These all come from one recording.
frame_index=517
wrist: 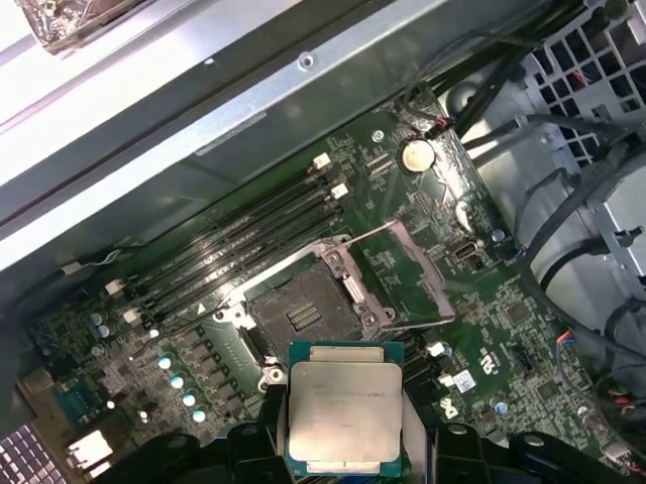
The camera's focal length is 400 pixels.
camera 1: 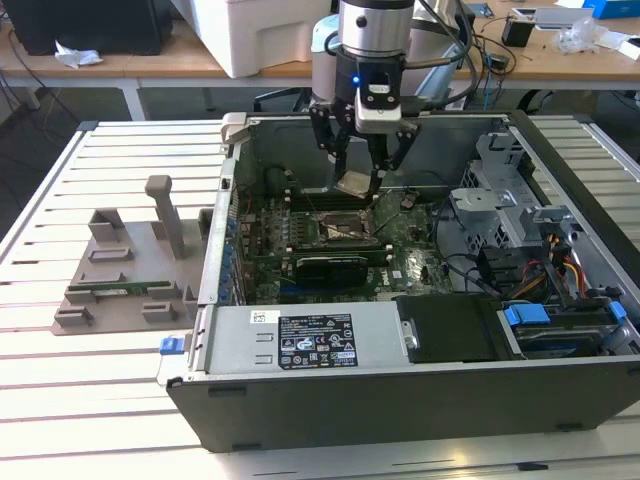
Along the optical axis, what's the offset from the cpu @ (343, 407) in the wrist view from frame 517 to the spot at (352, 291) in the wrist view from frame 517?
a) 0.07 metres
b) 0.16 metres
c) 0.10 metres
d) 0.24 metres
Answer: c
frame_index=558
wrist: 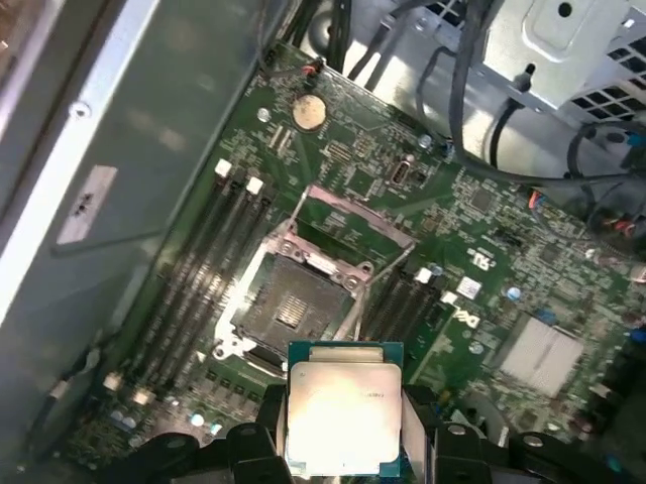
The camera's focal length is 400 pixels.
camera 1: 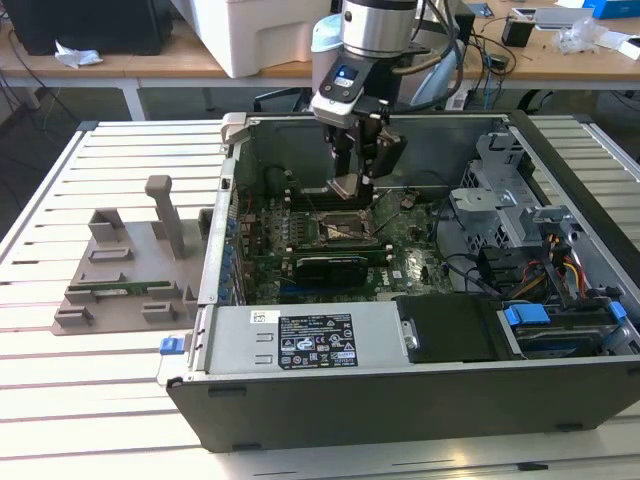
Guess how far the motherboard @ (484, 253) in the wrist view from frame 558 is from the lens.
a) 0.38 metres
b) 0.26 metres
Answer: b
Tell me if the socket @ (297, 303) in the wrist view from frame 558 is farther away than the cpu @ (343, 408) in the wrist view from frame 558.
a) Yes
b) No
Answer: a
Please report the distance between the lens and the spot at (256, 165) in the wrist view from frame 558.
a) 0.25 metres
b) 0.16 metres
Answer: a
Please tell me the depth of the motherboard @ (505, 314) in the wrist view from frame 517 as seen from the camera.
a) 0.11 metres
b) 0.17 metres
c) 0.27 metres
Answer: c
